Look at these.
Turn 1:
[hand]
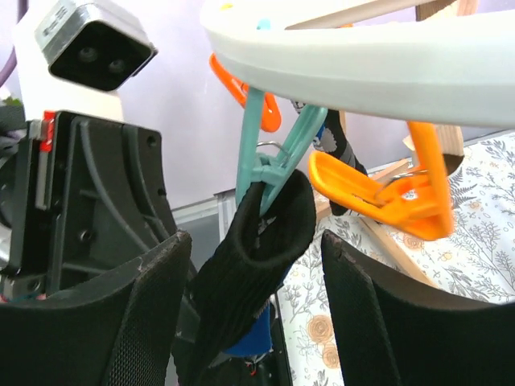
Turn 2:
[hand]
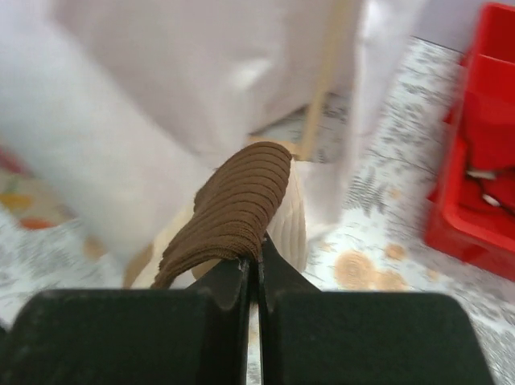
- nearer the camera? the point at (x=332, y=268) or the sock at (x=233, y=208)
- the sock at (x=233, y=208)
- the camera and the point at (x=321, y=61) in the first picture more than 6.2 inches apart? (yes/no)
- no
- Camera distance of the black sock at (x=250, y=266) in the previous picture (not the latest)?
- 4.1 inches
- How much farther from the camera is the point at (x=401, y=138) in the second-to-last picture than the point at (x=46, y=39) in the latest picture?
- 18.8 inches
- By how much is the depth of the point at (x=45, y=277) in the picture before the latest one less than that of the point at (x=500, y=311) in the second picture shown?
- 6.7 inches
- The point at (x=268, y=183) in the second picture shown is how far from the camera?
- 4.9 inches
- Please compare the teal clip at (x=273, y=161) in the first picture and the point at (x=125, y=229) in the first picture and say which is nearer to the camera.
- the teal clip at (x=273, y=161) in the first picture
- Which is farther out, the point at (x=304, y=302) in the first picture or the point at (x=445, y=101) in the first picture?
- the point at (x=304, y=302) in the first picture
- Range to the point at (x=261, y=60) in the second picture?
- 9.4 inches
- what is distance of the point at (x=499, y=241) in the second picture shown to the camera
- 11.4 inches
